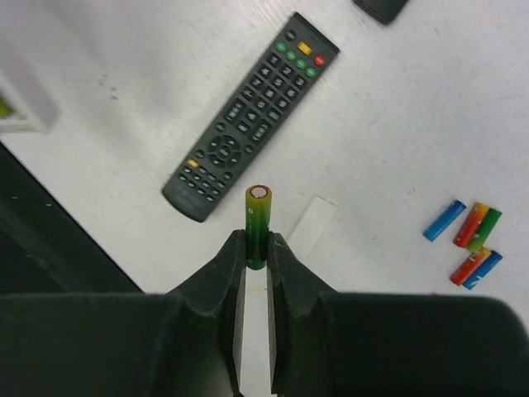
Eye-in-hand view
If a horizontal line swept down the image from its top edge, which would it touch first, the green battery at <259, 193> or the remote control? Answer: the remote control
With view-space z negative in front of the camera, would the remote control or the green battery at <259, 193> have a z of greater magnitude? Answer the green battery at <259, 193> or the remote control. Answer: the remote control
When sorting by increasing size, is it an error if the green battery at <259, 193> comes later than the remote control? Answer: yes
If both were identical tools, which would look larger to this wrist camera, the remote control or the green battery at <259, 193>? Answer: the green battery
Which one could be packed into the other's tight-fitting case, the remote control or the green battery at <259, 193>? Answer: the green battery
